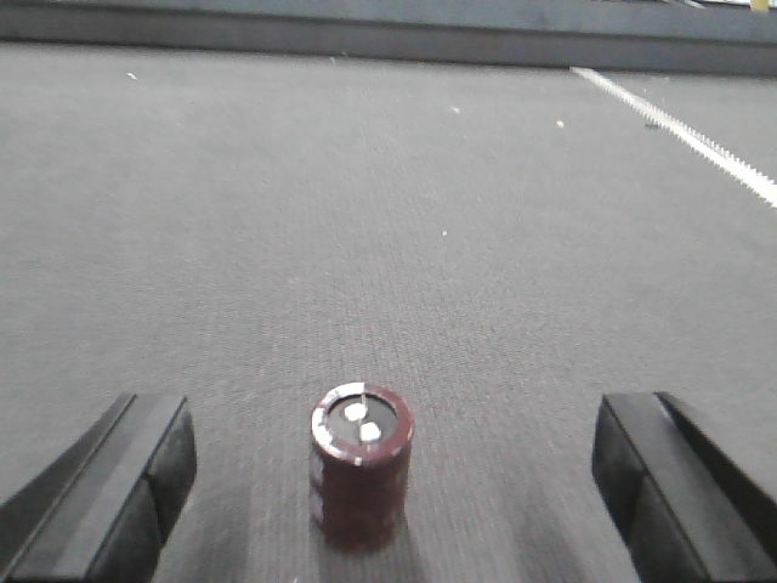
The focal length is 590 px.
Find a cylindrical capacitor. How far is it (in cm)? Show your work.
Pixel: (362, 422)
Opposite edges: (359, 550), (364, 383)
Apparent span = sqrt((364 - 359)**2 + (550 - 383)**2) = 167 px
Actual span ~ 5.1 cm
Distance = focal length * actual span / apparent span = 590 * 5.1 / 167 = 18.0 cm
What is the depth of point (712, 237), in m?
0.382
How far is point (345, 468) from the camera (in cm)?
16.0
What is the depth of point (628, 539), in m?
0.097
